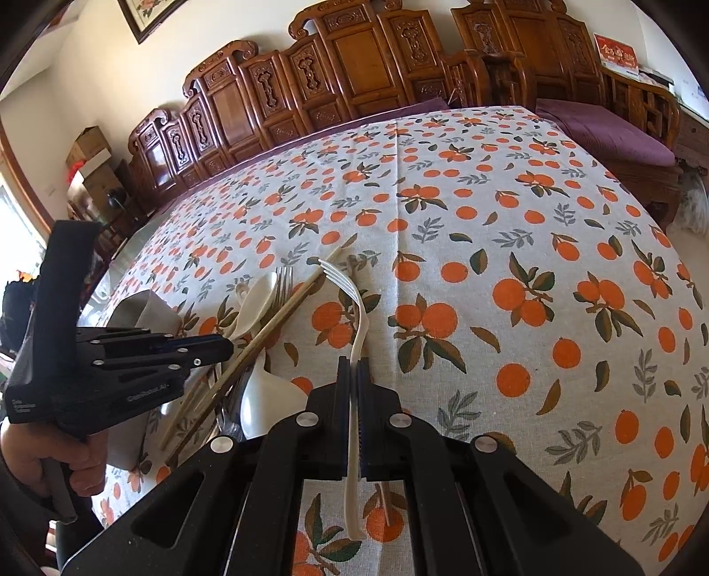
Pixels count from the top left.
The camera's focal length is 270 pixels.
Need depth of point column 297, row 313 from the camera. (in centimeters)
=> around 22.5cm
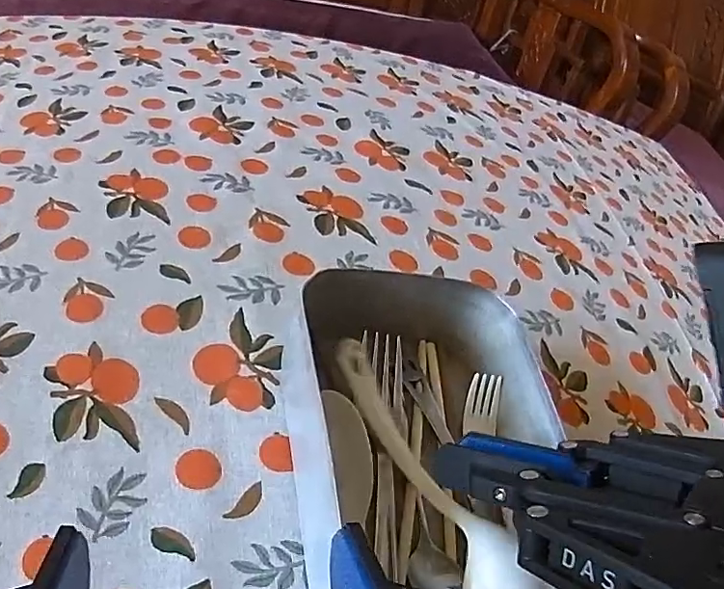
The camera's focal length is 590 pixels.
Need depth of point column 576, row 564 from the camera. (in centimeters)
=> around 14.4cm
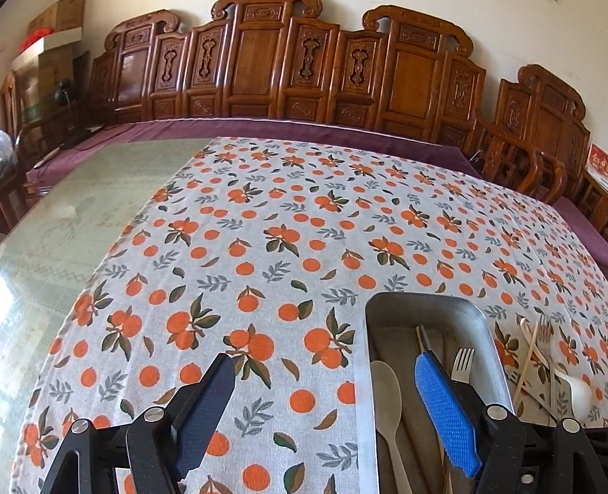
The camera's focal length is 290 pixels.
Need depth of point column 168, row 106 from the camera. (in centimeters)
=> around 121.7cm
